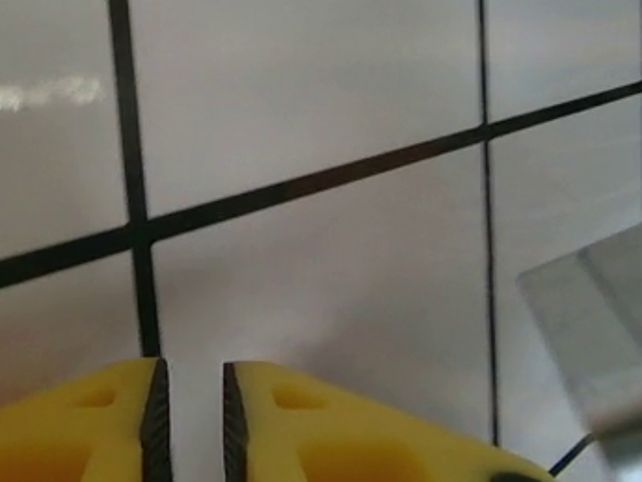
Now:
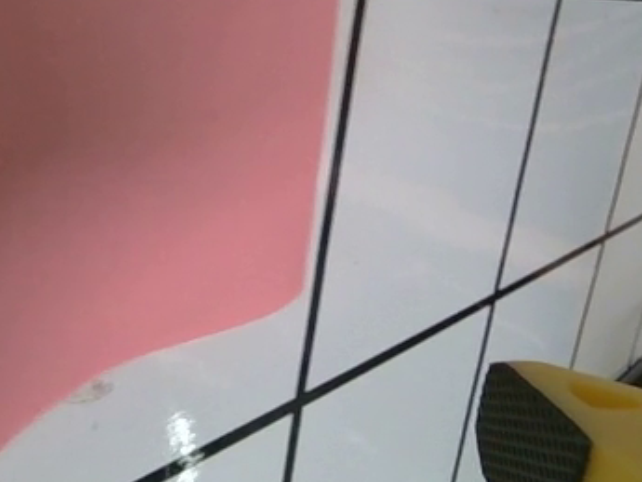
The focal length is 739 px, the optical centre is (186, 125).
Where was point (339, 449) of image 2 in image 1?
out of view
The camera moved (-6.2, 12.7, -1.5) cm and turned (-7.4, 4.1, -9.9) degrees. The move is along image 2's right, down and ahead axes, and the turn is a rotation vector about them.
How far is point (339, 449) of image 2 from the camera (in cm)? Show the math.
Same point in image 1: out of view, so can't triangulate
Estimated depth ~ 19.4 cm
